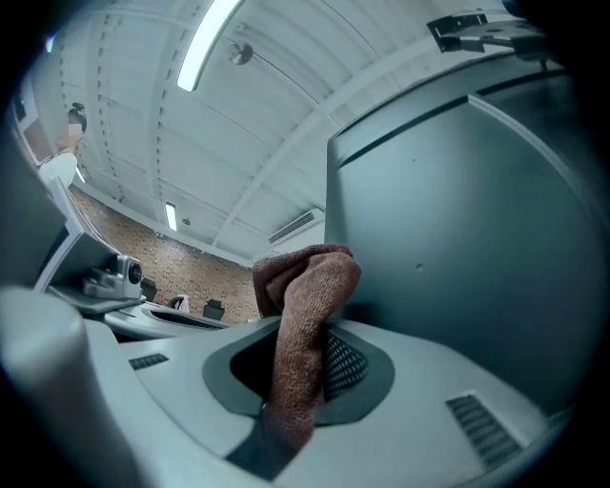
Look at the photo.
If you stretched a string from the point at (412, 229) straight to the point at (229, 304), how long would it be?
Approximately 428.8cm.

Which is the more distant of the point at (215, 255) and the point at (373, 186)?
The point at (215, 255) is the more distant one.

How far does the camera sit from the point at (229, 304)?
It's roughly 342.9cm from the lens.

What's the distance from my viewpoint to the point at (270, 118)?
That's 118.7cm.

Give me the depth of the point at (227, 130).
Close to 127.0cm.

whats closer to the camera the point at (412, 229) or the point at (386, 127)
That would be the point at (412, 229).

